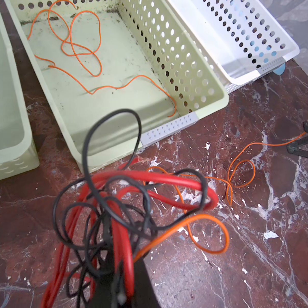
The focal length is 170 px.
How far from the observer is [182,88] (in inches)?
11.44

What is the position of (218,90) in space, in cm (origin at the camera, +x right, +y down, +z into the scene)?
(8.3, -7.9, 24.6)

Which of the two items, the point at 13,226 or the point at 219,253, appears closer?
the point at 13,226

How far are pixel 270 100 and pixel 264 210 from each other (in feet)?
0.768

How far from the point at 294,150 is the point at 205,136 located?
0.151 m

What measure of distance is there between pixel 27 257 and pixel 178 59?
31.9 centimetres

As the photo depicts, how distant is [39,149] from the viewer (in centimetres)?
20.5

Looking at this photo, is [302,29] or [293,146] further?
[302,29]

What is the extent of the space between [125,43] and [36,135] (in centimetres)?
22.7

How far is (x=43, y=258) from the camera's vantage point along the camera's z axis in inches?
6.87

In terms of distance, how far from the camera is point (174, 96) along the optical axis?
1.009ft

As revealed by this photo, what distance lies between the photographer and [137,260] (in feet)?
0.253

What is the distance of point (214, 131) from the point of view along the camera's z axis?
0.334 meters

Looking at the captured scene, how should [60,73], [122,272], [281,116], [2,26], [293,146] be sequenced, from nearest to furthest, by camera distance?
[122,272], [2,26], [60,73], [293,146], [281,116]

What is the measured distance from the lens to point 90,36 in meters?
0.293

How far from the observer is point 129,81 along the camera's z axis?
0.962 feet

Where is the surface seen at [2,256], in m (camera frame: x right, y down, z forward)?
(-0.162, 0.102, 0.160)

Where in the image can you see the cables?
(146, 176)
